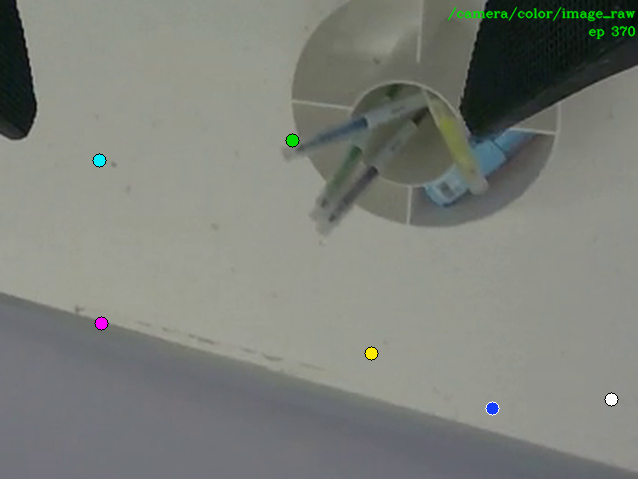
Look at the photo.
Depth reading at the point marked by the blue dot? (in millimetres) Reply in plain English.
Depth: 638 mm.

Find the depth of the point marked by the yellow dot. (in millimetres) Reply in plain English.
Looks like 649 mm.

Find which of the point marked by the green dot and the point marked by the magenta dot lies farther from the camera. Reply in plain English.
The point marked by the magenta dot is farther.

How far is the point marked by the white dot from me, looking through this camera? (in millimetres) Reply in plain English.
Approximately 589 mm.

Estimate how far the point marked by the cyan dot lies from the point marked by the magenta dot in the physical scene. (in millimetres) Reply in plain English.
It comes to 228 mm.

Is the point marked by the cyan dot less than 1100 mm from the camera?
Yep

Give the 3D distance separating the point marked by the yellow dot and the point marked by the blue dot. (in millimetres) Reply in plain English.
110 mm

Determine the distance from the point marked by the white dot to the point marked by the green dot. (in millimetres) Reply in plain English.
Close to 317 mm.

